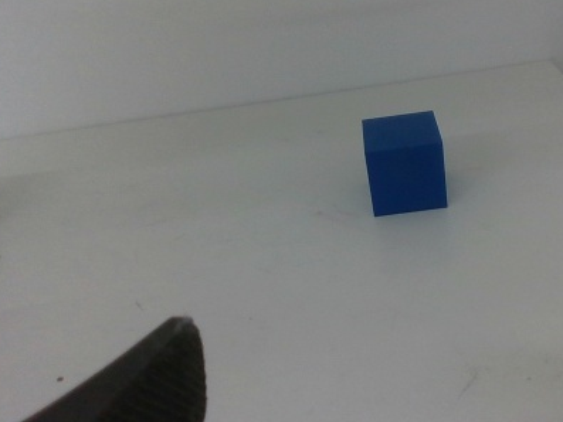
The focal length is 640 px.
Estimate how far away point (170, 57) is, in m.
0.618
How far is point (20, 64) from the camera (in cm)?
61.4
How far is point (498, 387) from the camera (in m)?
0.300
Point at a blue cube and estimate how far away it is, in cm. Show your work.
Position in the image: (404, 163)
Endpoints: (399, 115), (412, 211)
Span in the image = √((412 − 399)² + (211 − 115)²) = 97 px
Real span ≈ 6.8 cm
Distance from the camera = focal length × real span ÷ span in the image = 640 × 6.8 ÷ 97 = 44.9 cm
